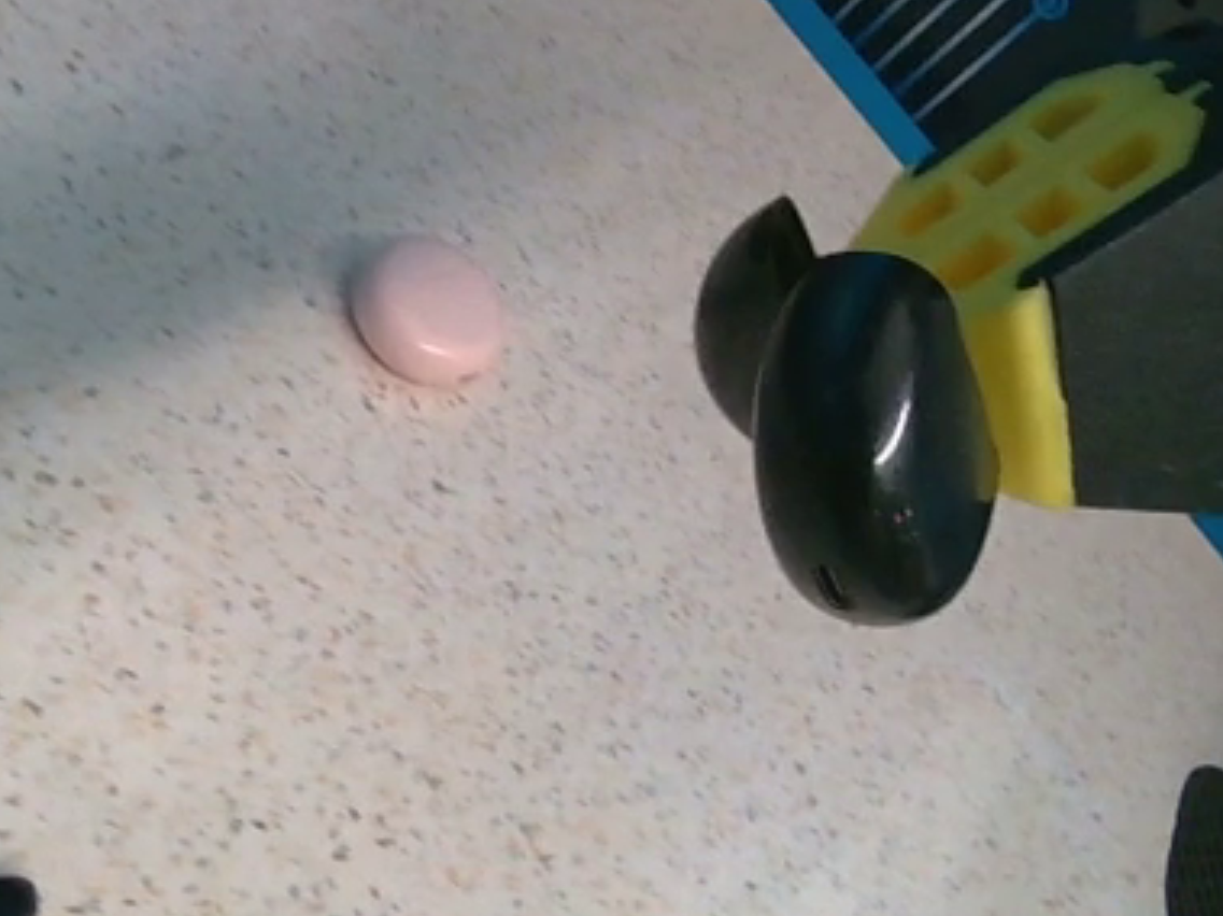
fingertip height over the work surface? about 7.9 inches
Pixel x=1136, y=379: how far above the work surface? about 8.3 inches
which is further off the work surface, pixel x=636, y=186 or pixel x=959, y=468 pixel x=959, y=468
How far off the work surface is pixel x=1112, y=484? about 7.9 inches
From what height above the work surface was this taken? about 11.0 inches
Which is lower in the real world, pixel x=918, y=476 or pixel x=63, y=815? pixel x=63, y=815
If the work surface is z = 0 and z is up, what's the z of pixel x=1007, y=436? about 7.7 inches
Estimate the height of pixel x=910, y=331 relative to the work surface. about 8.2 inches
